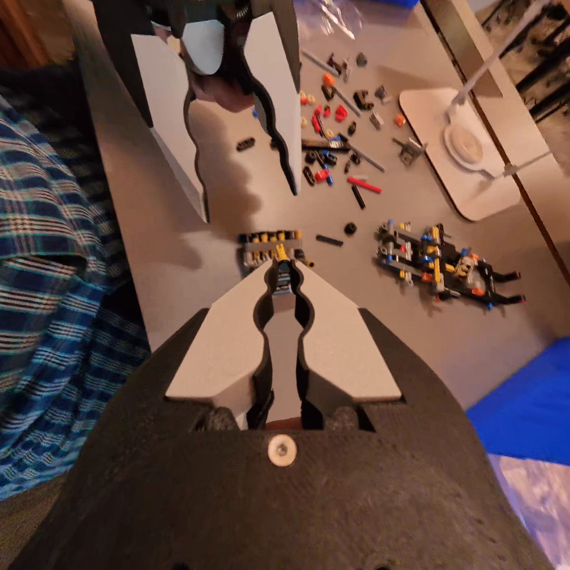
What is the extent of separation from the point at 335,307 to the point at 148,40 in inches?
6.68

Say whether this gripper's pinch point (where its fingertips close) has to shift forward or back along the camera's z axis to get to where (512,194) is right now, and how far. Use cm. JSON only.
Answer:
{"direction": "forward", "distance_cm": 23.5}

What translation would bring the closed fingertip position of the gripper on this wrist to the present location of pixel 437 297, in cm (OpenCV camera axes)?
(16.9, 2.9, 11.4)

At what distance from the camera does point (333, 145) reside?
28.5 cm

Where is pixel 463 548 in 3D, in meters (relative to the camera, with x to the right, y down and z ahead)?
(0.028, 0.042, 0.038)

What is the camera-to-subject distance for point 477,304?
305 mm

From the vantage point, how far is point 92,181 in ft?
0.81

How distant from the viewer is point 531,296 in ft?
1.13

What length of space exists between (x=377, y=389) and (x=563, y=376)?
322 mm

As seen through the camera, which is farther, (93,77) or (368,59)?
(368,59)

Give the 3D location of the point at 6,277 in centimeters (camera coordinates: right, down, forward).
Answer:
(-14.9, -0.4, 12.8)

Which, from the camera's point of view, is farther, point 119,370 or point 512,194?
point 512,194

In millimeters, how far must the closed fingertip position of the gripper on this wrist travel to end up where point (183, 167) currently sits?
91

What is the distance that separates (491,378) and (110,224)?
457 millimetres

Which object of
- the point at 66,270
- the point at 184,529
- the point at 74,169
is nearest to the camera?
the point at 184,529

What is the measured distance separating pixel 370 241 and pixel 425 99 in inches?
11.43

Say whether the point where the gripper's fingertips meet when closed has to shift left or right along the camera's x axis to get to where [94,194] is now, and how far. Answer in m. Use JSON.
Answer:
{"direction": "left", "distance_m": 0.196}

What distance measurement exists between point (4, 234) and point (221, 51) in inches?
6.62

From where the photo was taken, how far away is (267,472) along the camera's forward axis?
0.152 feet

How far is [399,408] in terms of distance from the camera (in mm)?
62

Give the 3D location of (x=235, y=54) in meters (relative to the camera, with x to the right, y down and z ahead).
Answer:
(-0.032, -0.151, 0.157)

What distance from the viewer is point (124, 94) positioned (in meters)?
0.23

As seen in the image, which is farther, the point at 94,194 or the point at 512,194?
the point at 512,194

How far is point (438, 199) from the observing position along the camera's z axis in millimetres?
334

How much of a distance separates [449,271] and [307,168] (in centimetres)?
21.7

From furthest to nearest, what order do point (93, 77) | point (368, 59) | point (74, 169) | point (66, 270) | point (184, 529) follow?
point (368, 59) > point (74, 169) > point (93, 77) > point (66, 270) > point (184, 529)

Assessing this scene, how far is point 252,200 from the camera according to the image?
242 millimetres
